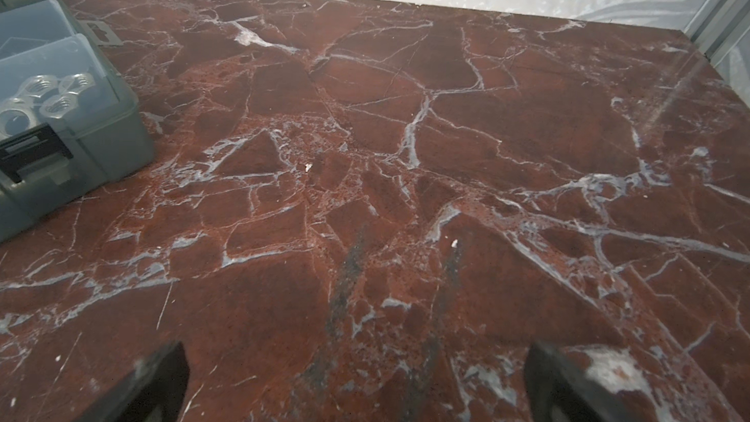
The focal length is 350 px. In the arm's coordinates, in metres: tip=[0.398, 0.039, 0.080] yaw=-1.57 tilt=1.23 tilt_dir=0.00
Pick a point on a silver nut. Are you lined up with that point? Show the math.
Silver nut: pixel (39, 87)
Going straight down, the gripper lands at: (345, 413)
Gap right in the image: about -0.189 m
Gap up in the image: about 0.150 m
Image right, in the arm's axes = (cos(yaw), sin(yaw)) = (cos(-1.57), sin(-1.57)) = (0.001, -1.000)
Image up, in the arm's axes = (-sin(yaw), cos(yaw)) = (1.000, 0.001)
Move = gap right * image right + gap up * image up = -0.189 * (0.001, -1.000) + 0.150 * (1.000, 0.001) = (0.150, 0.189) m
New position = tip + move = (0.398, 0.039) + (0.150, 0.189) = (0.548, 0.228) m
Distance to move = sqrt(0.150^2 + 0.189^2) = 0.241 m
Lined up (within 0.02 m)? 0.241 >= 0.02, so no
